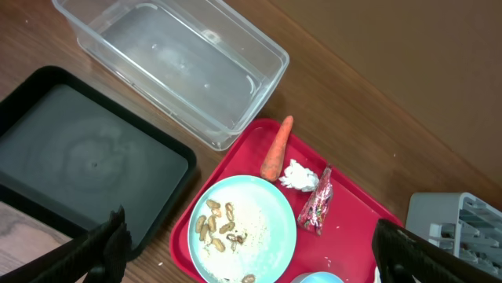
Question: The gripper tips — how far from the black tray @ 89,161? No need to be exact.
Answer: 386mm

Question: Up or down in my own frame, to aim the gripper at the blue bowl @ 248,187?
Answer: down

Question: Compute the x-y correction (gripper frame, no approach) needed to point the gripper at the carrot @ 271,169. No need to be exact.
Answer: 34mm to the right, then 169mm down

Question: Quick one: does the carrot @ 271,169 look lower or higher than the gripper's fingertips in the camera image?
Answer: higher

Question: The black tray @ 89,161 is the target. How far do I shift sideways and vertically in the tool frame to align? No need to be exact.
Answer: 250mm to the left, then 126mm down

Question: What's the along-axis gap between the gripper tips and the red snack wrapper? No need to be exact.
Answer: 305mm

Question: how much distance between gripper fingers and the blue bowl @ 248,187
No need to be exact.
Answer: 355mm

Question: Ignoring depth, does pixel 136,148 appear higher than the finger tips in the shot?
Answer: yes

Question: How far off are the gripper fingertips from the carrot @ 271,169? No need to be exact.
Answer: 358mm

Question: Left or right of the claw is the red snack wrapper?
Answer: right

